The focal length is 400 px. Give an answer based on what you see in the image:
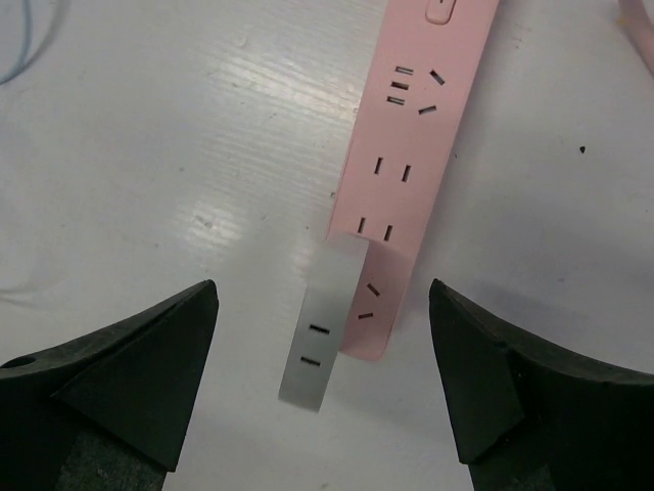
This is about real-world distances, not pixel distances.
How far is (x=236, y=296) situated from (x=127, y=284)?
7.2cm

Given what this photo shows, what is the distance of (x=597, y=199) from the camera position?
0.629 feet

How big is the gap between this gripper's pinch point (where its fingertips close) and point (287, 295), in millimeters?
84

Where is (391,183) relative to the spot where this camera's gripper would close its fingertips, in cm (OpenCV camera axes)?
(3.1, -4.5, 3.2)

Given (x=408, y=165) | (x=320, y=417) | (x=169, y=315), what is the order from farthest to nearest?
1. (x=320, y=417)
2. (x=408, y=165)
3. (x=169, y=315)

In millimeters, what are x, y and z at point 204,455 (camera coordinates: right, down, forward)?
(-85, 139, 261)

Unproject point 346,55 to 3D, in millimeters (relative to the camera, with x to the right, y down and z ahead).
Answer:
(6, -94, 201)

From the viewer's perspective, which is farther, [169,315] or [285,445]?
[285,445]

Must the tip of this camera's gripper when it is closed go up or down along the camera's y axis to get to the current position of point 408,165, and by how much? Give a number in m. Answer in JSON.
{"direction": "up", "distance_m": 0.053}

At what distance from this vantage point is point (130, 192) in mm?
236

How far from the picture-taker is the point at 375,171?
18.3 cm

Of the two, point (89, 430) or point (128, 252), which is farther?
point (128, 252)

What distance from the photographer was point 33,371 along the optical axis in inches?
2.67

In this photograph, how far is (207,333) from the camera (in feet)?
0.46

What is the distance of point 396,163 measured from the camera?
0.18 meters

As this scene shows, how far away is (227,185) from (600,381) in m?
0.20

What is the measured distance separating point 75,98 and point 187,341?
7.52 inches

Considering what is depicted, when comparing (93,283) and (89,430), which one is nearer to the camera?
(89,430)

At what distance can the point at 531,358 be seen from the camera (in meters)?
0.08

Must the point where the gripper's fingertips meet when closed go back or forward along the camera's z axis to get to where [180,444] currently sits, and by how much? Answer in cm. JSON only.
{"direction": "back", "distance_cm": 3.1}

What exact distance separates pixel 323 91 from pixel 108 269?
0.558 feet

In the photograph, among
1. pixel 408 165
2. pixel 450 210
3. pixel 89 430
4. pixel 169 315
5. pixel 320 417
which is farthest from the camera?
pixel 320 417

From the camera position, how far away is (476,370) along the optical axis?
0.10 meters

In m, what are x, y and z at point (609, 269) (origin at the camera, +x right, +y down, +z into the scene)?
(0.135, 0.013, 0.196)

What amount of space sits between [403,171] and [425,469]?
17.5cm

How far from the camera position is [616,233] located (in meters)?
0.19

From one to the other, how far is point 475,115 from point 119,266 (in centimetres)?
22.2
